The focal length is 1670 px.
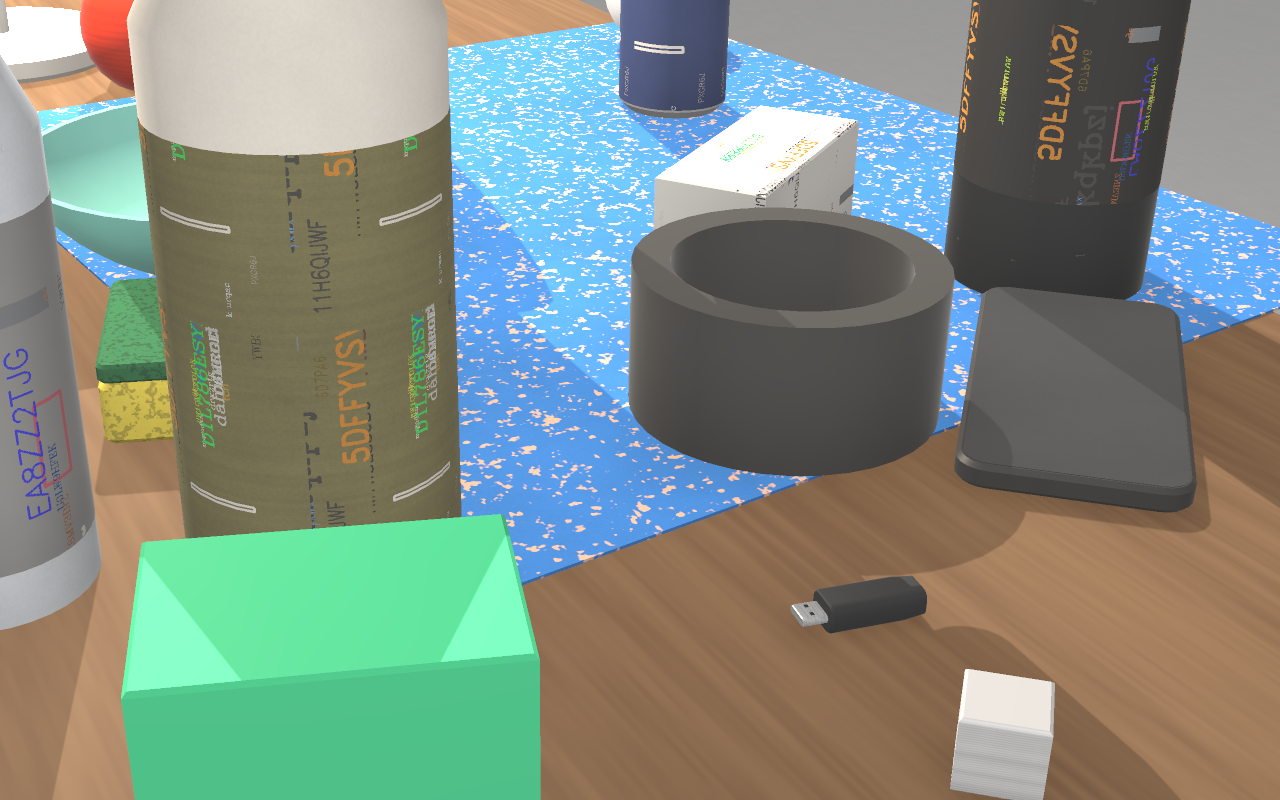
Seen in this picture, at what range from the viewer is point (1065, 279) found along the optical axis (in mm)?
610

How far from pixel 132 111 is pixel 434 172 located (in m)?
0.352

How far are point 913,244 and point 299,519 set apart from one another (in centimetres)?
23.6

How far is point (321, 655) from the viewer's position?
0.279 metres

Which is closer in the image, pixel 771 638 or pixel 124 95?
pixel 771 638

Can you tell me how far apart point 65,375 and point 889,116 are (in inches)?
20.09

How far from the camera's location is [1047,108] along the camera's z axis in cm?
58.5

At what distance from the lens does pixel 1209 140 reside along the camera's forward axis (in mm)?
3886

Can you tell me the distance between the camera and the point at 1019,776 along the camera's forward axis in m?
0.365

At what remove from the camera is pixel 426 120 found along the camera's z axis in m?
0.366

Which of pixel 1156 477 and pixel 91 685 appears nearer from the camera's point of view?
pixel 91 685

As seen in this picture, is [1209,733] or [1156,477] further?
[1156,477]

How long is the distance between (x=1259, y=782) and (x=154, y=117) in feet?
0.933

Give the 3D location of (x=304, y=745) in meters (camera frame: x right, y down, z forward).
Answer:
(-0.056, 0.058, 0.280)

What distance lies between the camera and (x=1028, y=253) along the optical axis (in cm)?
60.9

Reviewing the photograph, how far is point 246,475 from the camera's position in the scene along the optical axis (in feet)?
1.264

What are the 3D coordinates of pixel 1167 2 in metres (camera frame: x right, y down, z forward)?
(0.180, -0.136, 0.572)
